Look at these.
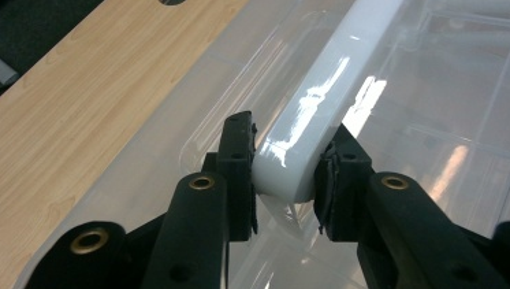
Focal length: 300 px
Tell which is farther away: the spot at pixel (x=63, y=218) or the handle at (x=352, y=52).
The spot at pixel (x=63, y=218).
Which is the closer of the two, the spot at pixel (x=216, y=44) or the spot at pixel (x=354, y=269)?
the spot at pixel (x=354, y=269)
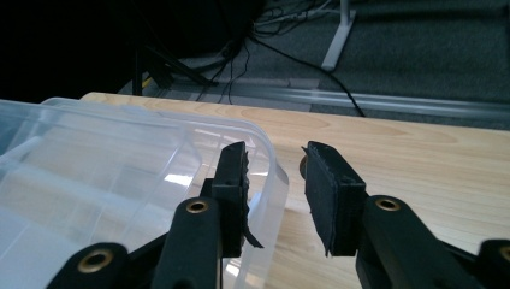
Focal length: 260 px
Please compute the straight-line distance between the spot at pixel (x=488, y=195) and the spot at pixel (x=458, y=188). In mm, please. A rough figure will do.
roughly 24 mm
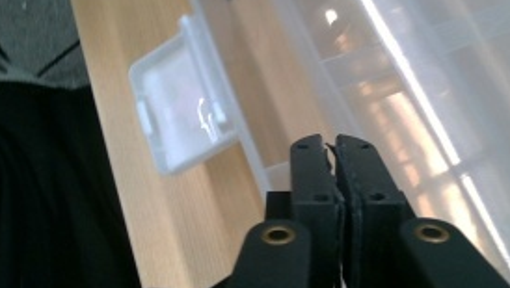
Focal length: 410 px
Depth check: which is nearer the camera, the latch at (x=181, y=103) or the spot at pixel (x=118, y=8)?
The latch at (x=181, y=103), by the look of it.
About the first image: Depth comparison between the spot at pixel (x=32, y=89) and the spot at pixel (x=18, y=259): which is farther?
The spot at pixel (x=32, y=89), I'd say.
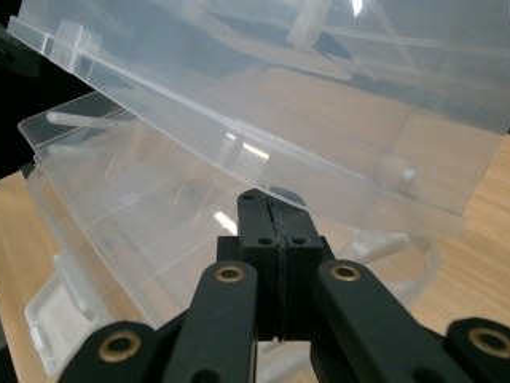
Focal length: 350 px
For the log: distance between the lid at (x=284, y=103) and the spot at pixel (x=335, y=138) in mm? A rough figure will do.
Looks like 17 mm.
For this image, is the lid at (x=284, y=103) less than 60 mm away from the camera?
no
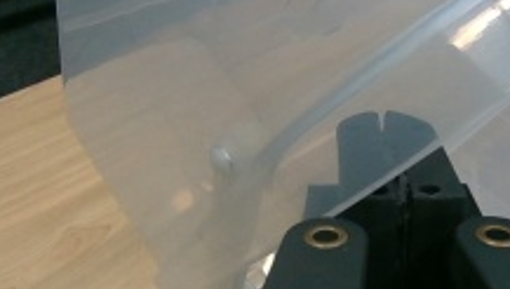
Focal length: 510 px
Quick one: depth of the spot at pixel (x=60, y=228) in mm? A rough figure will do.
That's 372 mm.
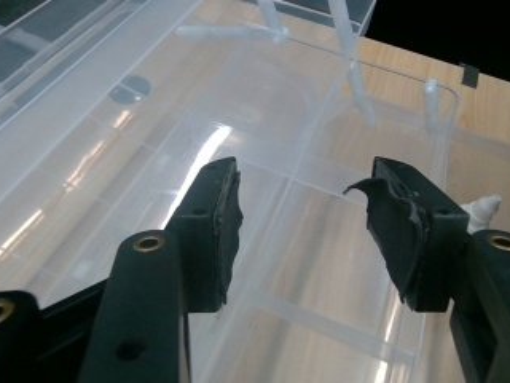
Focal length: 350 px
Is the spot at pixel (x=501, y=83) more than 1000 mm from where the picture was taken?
no
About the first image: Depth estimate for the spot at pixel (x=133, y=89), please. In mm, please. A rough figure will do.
The depth is 374 mm.
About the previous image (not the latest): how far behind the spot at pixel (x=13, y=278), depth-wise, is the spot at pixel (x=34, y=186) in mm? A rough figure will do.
By about 56 mm.
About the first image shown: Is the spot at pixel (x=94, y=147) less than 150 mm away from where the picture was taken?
no
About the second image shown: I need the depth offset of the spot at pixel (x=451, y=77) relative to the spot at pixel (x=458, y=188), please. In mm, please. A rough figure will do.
By about 854 mm.
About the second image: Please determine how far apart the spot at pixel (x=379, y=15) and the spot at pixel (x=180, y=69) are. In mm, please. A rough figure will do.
Roughly 1188 mm in a straight line.
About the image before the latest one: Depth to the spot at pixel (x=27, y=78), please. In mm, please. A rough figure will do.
Roughly 1576 mm from the viewpoint.
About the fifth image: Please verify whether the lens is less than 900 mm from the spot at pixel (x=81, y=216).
yes
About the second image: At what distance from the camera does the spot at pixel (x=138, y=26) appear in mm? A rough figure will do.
About 1340 mm.
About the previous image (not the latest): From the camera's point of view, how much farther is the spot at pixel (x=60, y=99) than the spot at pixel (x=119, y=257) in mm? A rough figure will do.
The gap is 121 mm.
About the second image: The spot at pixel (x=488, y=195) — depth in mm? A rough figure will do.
Depth: 254 mm.
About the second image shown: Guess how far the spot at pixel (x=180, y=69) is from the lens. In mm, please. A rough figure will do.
Roughly 1490 mm from the viewpoint.
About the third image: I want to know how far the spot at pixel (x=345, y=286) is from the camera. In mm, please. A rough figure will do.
Maybe 78 mm.
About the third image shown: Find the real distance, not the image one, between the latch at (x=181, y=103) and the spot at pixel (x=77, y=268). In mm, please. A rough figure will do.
approx 166 mm
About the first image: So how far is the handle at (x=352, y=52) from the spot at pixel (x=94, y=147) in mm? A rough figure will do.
Just about 331 mm.
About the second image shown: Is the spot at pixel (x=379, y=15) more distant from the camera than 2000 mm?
no
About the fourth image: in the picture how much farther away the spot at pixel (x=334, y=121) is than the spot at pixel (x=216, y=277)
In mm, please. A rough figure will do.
by 25 mm
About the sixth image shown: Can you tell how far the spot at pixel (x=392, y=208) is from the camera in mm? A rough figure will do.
Its depth is about 91 mm.
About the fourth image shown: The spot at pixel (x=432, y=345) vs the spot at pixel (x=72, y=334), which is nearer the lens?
The spot at pixel (x=432, y=345) sits closer.
